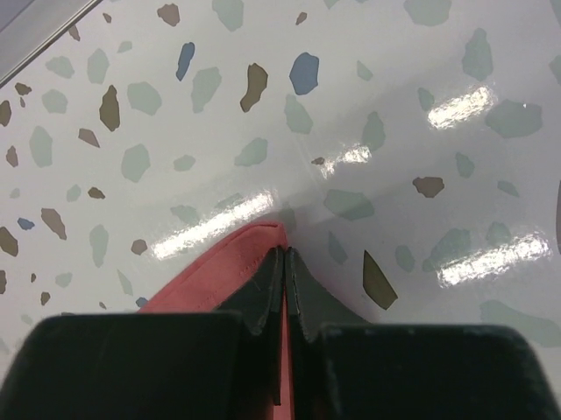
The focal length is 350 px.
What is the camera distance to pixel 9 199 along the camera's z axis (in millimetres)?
191

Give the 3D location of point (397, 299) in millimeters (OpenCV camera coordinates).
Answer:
(46, 36, 145)

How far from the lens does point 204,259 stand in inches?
6.51

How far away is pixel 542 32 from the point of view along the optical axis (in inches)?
4.48

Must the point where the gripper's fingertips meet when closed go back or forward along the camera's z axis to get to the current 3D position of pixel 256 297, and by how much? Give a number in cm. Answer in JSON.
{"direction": "back", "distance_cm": 5.9}

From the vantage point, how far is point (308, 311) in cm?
8.0

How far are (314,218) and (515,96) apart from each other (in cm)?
8.5

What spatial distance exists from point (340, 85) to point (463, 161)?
0.06 m

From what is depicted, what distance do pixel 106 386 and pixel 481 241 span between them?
5.37 inches

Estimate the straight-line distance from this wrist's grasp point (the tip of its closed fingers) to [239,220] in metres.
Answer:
0.03

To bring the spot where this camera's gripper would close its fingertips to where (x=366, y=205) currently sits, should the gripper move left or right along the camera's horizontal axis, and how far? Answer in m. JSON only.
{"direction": "right", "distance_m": 0.034}

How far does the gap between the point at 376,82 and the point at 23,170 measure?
0.611 ft

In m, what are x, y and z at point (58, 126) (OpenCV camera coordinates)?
(-0.116, -0.045, 0.172)

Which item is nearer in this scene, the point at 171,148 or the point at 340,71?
the point at 340,71

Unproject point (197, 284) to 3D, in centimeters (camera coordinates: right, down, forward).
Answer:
(-4.4, 3.4, 16.8)

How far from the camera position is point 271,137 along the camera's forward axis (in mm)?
144

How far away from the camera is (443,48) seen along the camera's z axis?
122 millimetres

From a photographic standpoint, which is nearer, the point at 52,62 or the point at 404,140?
the point at 404,140

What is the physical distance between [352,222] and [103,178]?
12.4 cm

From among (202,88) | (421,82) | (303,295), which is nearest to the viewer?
(303,295)

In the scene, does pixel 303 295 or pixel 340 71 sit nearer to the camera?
pixel 303 295

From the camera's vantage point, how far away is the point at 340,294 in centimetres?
15.1

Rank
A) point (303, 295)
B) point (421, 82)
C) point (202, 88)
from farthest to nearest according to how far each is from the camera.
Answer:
point (202, 88), point (421, 82), point (303, 295)

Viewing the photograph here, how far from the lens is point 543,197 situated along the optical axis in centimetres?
12.3

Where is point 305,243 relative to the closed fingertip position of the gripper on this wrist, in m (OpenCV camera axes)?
(0.009, -0.006, 0.001)

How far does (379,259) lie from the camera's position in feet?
0.47

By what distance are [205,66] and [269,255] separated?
84mm
